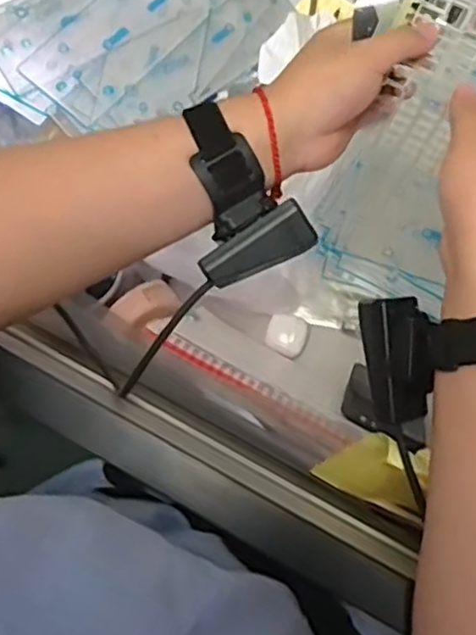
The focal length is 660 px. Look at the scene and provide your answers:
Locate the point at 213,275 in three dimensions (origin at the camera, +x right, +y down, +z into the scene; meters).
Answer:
(-0.013, -0.027, 0.400)

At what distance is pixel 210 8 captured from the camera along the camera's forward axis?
30.39 inches

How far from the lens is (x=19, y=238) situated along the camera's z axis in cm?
36.0

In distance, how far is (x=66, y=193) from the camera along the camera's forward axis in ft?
1.18

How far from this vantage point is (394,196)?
2.242 feet

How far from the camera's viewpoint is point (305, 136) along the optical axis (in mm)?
387

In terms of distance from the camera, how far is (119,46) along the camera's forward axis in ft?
2.44

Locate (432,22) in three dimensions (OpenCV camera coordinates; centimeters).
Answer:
(12.5, -19.0, 39.0)

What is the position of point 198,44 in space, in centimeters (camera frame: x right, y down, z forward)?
(-5.0, -33.1, 76.6)

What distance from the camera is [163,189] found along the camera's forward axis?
0.37m

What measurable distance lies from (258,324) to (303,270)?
7.5cm

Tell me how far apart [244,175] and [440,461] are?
18.4cm

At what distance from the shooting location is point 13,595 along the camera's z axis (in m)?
0.23

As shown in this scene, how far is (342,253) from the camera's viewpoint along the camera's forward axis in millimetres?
702

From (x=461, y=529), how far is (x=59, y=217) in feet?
0.83

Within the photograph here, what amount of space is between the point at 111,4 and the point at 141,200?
0.50 metres
